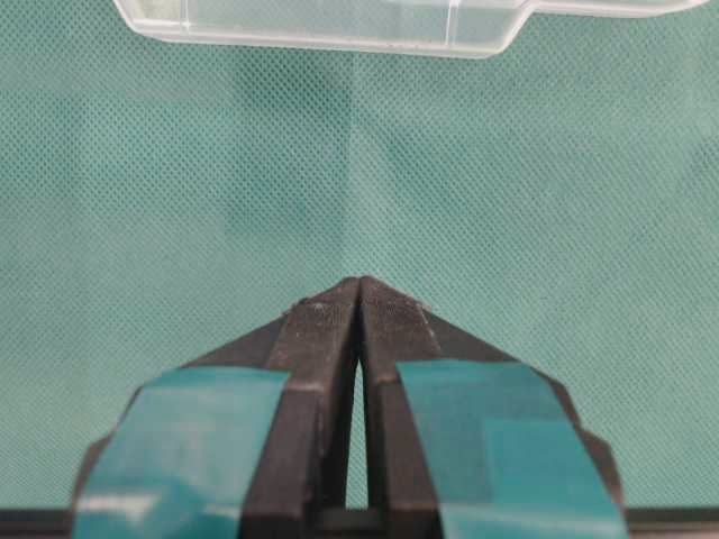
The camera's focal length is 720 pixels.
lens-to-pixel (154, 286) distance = 207 millimetres.
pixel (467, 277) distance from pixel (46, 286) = 122 millimetres.
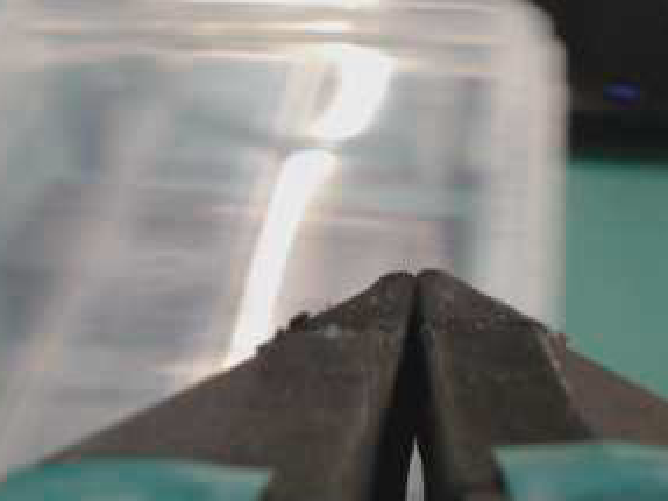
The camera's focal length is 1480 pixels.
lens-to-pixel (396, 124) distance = 498 millimetres.
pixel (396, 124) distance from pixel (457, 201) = 33 millimetres.
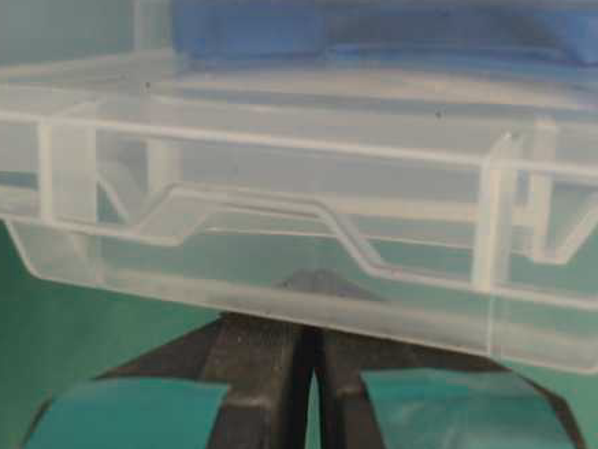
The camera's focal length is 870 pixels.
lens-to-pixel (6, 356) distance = 366 millimetres.
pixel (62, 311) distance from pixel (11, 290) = 23 millimetres.
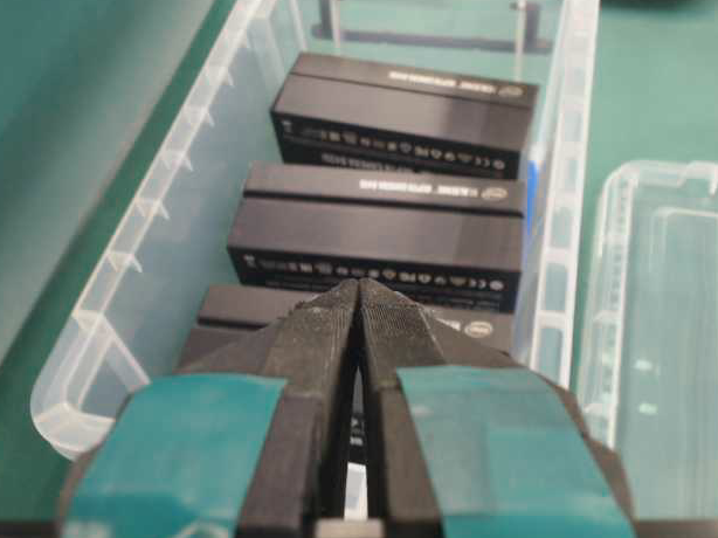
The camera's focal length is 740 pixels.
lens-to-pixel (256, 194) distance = 373 millimetres.
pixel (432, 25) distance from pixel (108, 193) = 275 millimetres.
